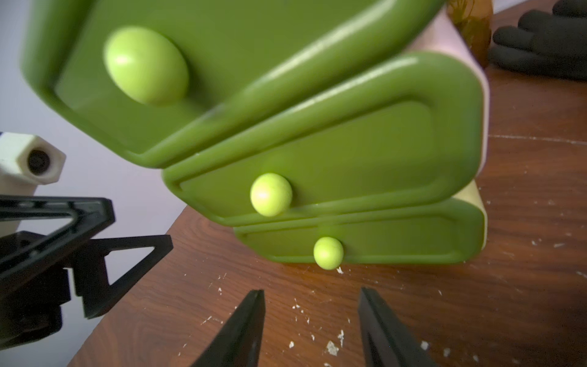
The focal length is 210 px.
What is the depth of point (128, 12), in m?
0.074
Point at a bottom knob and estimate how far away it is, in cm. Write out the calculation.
Location: (327, 253)
Endpoints: (313, 253), (344, 253)
Apparent size = 344 − 313 = 31 px
Real size ≈ 2.3 cm
Distance from the camera = focal length × real size / apparent size = 210 × 2.3 / 31 = 15.6 cm
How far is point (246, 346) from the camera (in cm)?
7.4
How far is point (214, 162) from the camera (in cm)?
12.1
